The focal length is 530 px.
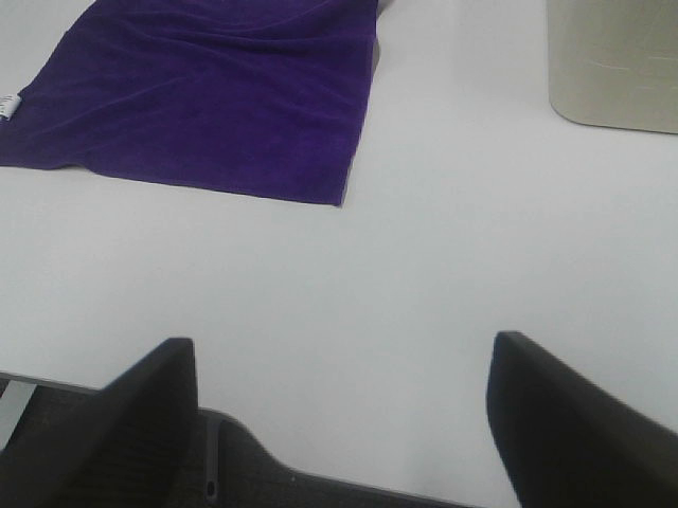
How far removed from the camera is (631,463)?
0.069m

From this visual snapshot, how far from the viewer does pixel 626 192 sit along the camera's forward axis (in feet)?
1.346

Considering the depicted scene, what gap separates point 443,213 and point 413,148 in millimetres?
70

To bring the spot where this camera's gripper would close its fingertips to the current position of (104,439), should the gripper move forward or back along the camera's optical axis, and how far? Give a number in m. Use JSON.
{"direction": "back", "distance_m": 0.043}

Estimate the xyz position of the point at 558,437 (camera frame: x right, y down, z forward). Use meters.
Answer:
(0.036, 0.033, 0.088)

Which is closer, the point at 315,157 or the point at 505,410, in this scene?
the point at 505,410

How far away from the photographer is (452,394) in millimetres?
333

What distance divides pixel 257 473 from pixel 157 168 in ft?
0.863

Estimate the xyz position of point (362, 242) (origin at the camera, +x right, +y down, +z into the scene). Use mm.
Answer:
(18, 5, 400)

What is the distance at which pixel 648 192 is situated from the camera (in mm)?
409

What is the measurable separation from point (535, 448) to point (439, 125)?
392 mm

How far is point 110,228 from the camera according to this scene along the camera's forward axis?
0.422 m

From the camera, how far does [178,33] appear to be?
525 mm

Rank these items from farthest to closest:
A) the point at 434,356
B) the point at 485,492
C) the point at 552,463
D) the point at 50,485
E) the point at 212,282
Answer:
the point at 212,282
the point at 434,356
the point at 485,492
the point at 552,463
the point at 50,485

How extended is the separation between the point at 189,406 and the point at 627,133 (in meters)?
0.442

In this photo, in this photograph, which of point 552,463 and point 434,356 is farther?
point 434,356

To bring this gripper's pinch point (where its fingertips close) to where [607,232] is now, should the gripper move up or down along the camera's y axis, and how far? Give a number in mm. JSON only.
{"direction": "up", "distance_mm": 34}

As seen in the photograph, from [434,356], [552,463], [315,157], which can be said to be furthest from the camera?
[315,157]

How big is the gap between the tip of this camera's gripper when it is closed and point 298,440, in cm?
22.4

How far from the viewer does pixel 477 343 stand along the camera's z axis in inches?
13.80

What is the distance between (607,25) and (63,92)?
46.9 centimetres

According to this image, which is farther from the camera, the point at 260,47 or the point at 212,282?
the point at 260,47

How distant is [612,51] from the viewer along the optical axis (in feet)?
1.262

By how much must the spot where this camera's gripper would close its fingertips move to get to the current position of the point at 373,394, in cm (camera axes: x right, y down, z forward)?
(2.1, 6.9, 21.5)

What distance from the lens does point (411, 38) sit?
0.528m

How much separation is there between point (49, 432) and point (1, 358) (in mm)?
347

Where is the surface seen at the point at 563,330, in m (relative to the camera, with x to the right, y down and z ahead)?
(0.147, 0.063, 0.352)
